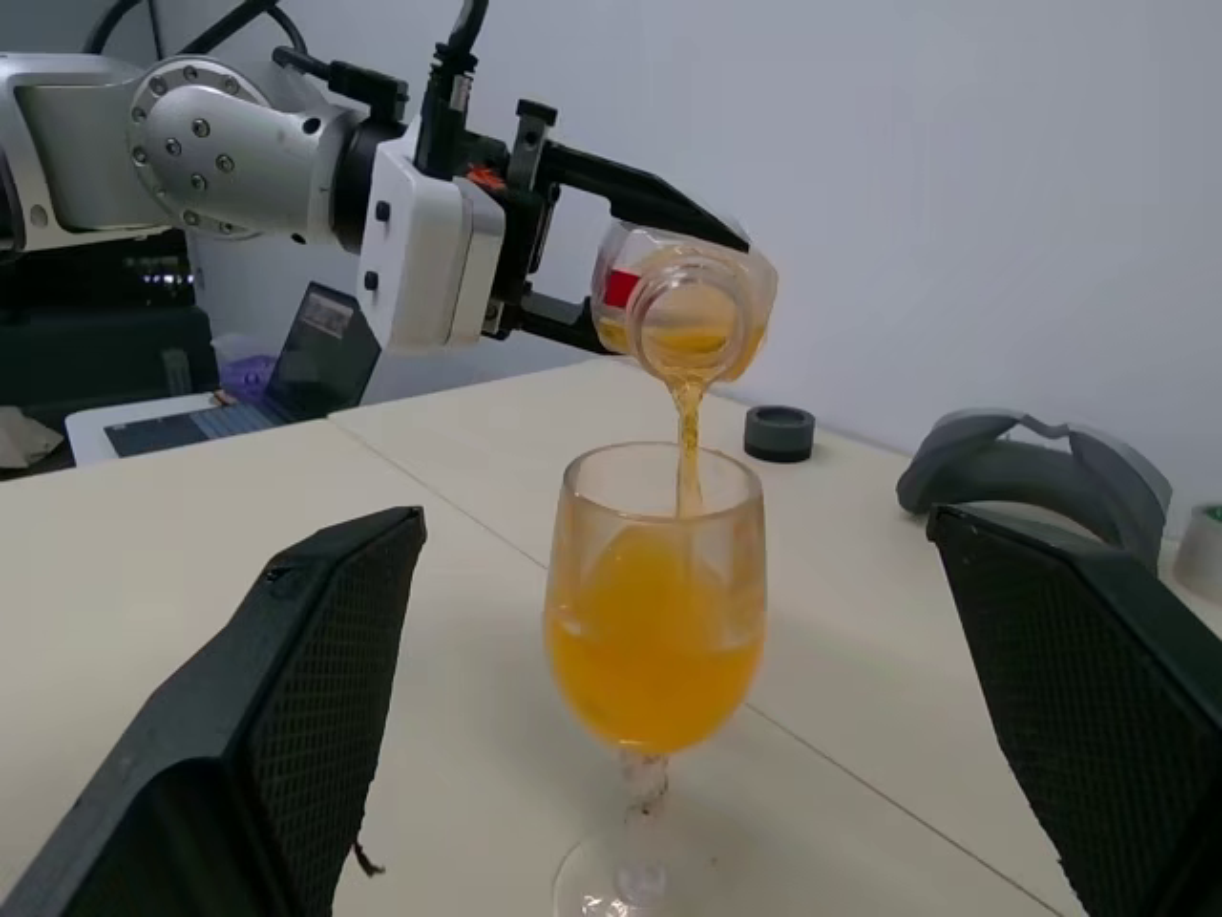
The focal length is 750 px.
Tell me if the drink at pixel (655, 644) would slide into a 100mm opening without touching the sides.
Yes.
Is the width of the bottle above 38mm?
Yes.
Straight-line distance, the drink at pixel (655, 644) to the bottle at pixel (680, 304)? Use millimetres. Number only.
104
